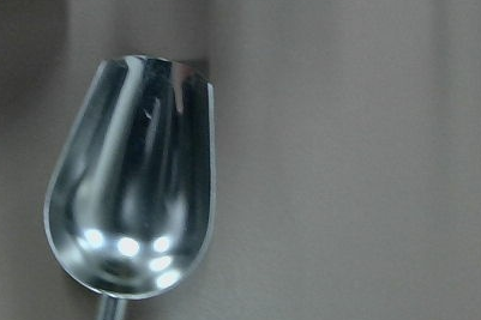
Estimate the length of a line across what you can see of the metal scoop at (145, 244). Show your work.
Real size ≈ 9.2 cm
Edges: (50, 244), (206, 244)
Size in pixels = 206 - 50 = 156 px
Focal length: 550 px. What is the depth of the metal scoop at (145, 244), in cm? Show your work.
Distance = focal length × real size / size in pixels = 550 × 9.2 / 156 = 32.4 cm
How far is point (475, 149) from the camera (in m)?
0.356
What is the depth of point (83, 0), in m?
0.359
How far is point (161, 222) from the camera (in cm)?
33.1
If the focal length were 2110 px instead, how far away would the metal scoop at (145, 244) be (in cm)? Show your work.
Distance = focal length × real size / size in pixels = 2110 × 9.2 / 156 = 124.4 cm
